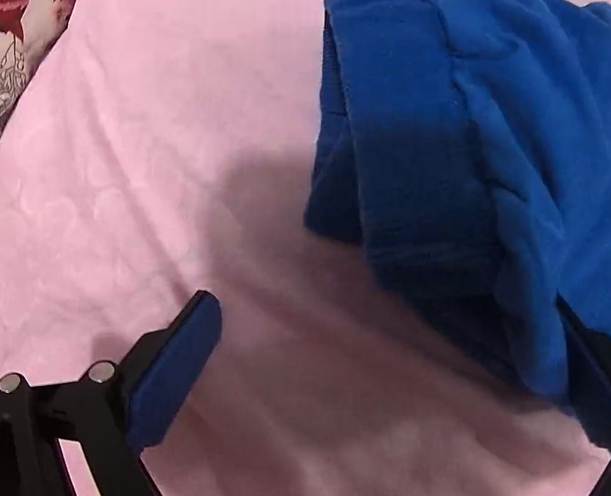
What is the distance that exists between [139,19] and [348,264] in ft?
0.57

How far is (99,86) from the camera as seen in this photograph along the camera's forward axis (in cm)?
15.5

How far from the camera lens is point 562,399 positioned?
8.1cm

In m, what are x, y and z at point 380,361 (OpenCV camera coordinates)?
(0.022, 0.035, 0.112)

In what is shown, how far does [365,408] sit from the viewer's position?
108 millimetres

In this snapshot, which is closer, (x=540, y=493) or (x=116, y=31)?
(x=540, y=493)

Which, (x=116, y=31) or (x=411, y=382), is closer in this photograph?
(x=411, y=382)

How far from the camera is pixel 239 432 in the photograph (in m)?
0.11

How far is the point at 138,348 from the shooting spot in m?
0.09

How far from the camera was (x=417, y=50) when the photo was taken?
0.291ft

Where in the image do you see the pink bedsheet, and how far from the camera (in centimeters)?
(186, 102), 15.2 centimeters

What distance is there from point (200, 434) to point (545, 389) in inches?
3.99

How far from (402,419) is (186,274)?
3.33 inches

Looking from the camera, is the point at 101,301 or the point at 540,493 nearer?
the point at 540,493

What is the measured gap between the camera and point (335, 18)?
0.10 metres

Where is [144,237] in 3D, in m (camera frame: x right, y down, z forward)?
(-0.060, -0.002, 0.134)

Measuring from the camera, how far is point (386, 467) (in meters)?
0.10

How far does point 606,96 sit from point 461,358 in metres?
0.09
